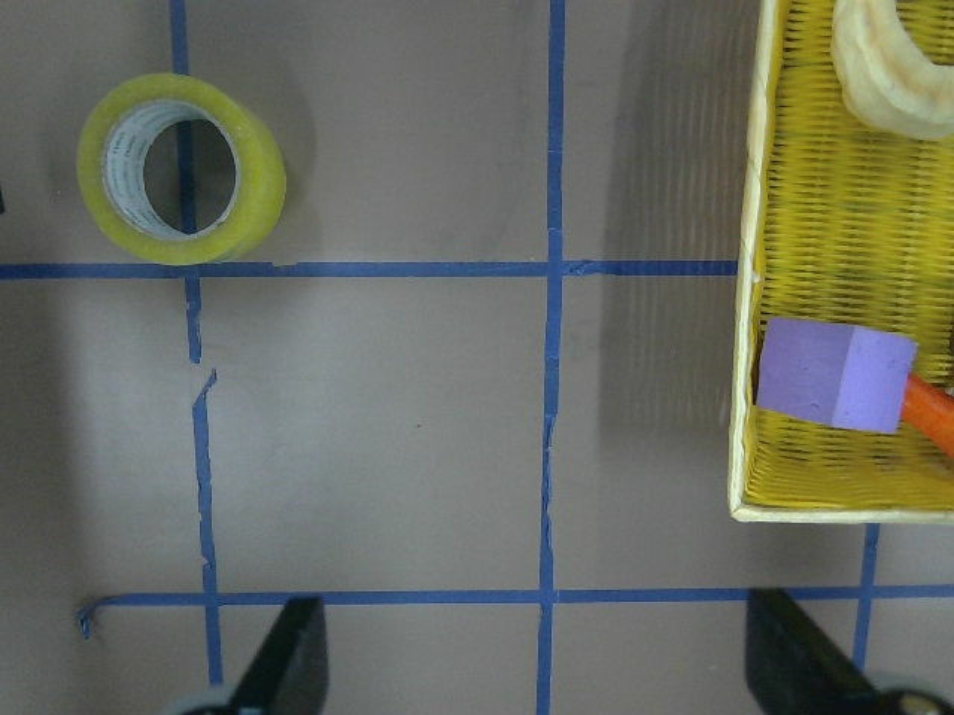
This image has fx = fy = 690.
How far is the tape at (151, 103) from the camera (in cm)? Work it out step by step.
Actual size: about 11.7 cm
Edge pixels: (78, 169), (283, 169)
Size in the image = 283 - 78 = 205 px
Distance from the camera = focal length * actual size / size in the image = 690 * 11.7 / 205 = 39.4 cm
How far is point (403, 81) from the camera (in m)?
0.445
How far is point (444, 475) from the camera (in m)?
0.485
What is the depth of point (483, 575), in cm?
49.7
